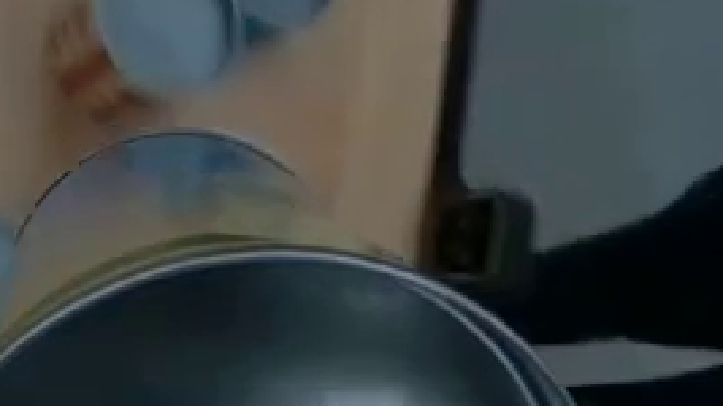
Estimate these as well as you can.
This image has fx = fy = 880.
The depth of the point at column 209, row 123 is forty-one centimetres.
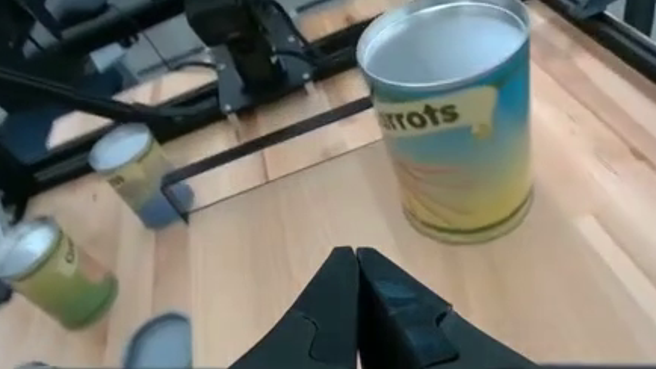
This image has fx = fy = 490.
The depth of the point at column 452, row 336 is seven centimetres.
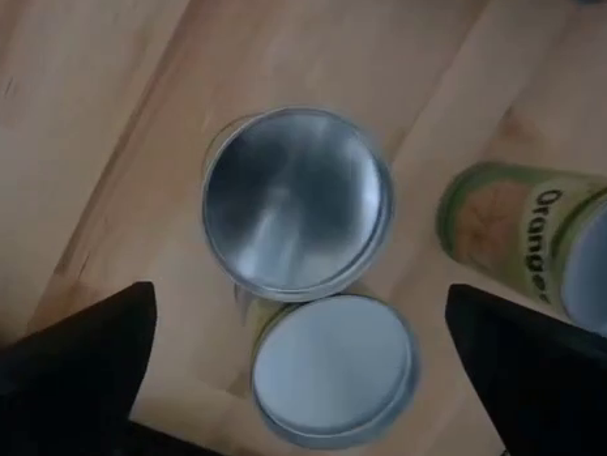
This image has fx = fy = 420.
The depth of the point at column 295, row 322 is fifteen centimetres.
